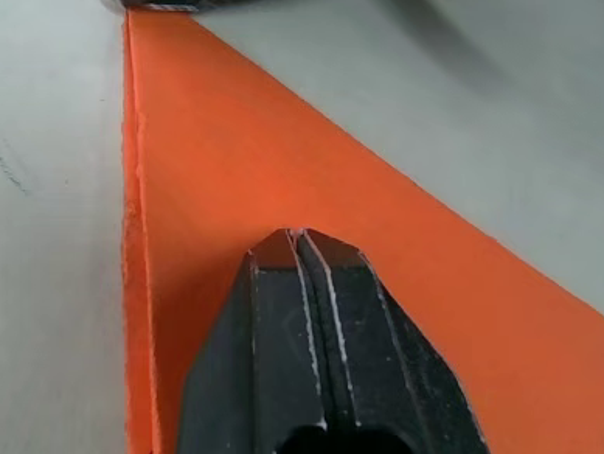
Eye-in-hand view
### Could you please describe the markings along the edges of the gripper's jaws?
The edges have thin, pale, uneven lines that look like wear.

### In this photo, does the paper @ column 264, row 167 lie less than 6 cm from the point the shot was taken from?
no

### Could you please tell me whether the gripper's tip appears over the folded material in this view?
Yes, the gripper's tip appears over the folded material.

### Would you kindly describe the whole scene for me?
A flat orange piece of material, folded along its left side, lies on a pale grey surface. A black gripper reaches in from the bottom of the view, and part of a dark object shows at the top edge.

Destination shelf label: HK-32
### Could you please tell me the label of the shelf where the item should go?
Shelf HK-32

